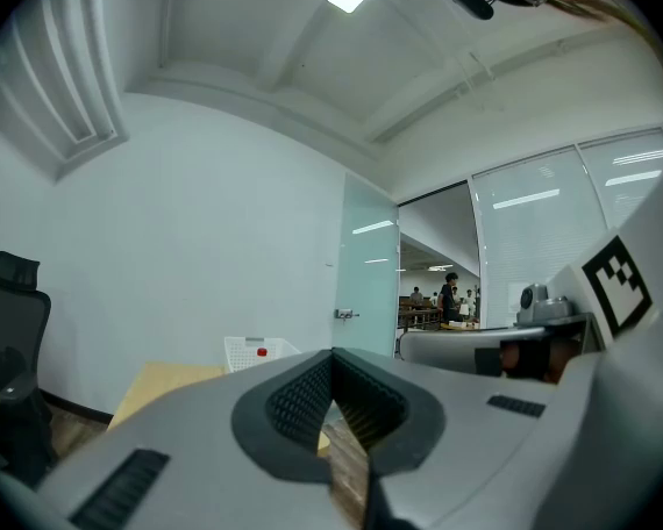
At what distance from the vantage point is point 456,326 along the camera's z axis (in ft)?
8.213

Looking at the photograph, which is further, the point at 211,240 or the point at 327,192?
the point at 327,192

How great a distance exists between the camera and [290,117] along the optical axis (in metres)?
1.595

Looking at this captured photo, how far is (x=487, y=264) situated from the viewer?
122.9 cm

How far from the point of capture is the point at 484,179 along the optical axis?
1273 millimetres

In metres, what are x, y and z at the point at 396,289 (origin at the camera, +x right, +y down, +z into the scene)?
(0.737, 0.288, 1.928)

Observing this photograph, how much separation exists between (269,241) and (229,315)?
592mm

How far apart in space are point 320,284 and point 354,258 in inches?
15.95

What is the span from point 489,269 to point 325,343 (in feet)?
5.161

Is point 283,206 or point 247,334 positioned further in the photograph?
point 283,206

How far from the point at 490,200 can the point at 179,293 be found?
2549mm

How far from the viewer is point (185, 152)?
900 millimetres

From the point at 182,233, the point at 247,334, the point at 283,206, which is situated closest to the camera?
the point at 182,233

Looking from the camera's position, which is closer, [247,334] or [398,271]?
[247,334]

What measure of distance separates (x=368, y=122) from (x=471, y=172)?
151.0cm

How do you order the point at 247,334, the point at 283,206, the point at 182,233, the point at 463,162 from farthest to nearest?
the point at 463,162
the point at 283,206
the point at 247,334
the point at 182,233

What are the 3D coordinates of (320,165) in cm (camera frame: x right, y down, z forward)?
(-10.8, -97.1, 157.1)

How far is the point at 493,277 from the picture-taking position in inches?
46.34

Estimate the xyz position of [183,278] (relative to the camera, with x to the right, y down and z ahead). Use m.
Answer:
(-0.919, 0.086, 0.900)

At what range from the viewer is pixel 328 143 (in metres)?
1.892

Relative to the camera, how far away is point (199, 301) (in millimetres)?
946

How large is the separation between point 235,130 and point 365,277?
5.709ft

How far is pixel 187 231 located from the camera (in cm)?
93.0
